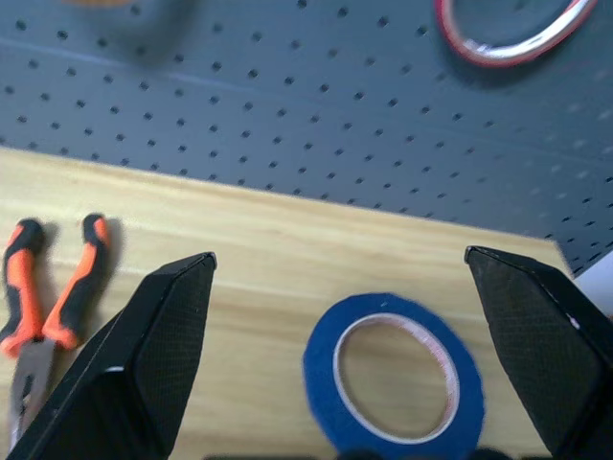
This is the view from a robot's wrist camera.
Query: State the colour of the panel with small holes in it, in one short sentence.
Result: The panel with small holes is blue-grey.
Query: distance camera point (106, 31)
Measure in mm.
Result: 227 millimetres.
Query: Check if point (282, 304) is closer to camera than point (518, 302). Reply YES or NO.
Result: NO.
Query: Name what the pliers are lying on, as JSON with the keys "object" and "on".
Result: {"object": "pliers", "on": "wooden surface"}
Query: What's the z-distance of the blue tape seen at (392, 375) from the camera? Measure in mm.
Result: 235 millimetres.
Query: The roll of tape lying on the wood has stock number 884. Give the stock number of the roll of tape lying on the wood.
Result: The roll's stock number is 884.
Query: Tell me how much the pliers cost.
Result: I can't tell the price of the pliers from a photo.
